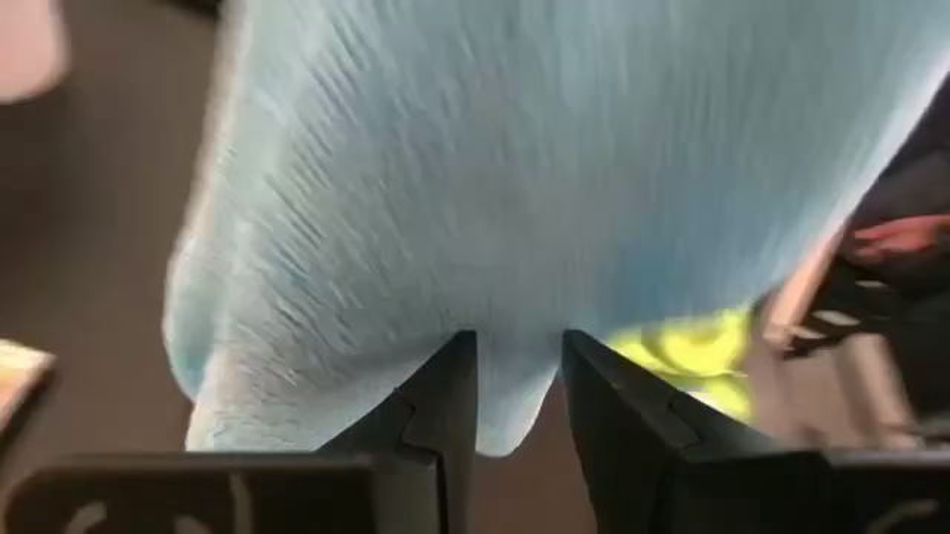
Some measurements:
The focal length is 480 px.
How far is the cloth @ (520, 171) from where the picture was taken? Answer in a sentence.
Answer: The camera is separated from the cloth @ (520, 171) by 92 mm.
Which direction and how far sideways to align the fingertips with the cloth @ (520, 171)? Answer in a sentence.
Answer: For the fingers to line up with the cloth @ (520, 171), the hand should shift 2 mm left.
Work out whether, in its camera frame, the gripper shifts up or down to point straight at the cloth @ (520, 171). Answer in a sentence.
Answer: In the gripper's camera frame, the direction toward the cloth @ (520, 171) is up.
